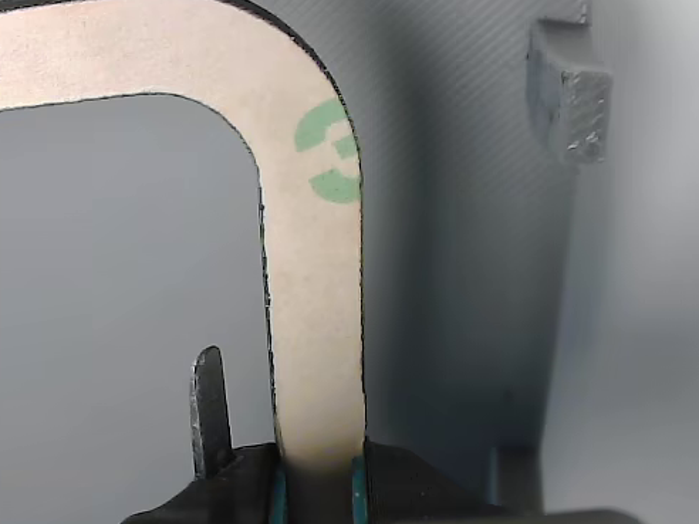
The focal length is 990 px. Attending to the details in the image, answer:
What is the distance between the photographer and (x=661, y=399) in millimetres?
220

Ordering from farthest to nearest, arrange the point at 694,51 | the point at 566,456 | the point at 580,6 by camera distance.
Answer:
1. the point at 566,456
2. the point at 694,51
3. the point at 580,6

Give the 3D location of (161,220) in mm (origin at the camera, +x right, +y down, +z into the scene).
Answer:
(-31, -7, 158)

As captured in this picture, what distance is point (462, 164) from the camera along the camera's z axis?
14.5 cm

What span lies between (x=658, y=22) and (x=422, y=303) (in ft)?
0.243

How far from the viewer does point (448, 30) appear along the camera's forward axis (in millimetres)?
135

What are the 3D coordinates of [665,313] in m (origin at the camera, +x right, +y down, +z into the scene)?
(0.070, 0.011, 0.208)

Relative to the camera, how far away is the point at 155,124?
14.9cm

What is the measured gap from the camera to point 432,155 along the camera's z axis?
14.5 cm

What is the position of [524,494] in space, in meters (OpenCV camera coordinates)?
(0.030, 0.040, 0.162)

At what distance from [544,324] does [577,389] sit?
70 mm

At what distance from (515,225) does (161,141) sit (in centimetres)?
5.6

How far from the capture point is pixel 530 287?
154mm

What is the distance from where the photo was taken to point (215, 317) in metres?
0.167

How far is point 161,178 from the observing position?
153 millimetres

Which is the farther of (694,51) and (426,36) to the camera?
(694,51)

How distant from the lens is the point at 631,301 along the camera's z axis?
8.18 inches

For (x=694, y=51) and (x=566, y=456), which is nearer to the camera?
(x=694, y=51)

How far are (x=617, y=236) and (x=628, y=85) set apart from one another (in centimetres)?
3.4

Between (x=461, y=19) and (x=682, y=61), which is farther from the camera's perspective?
(x=682, y=61)

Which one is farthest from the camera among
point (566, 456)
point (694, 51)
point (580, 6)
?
point (566, 456)

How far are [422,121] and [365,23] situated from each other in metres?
0.017
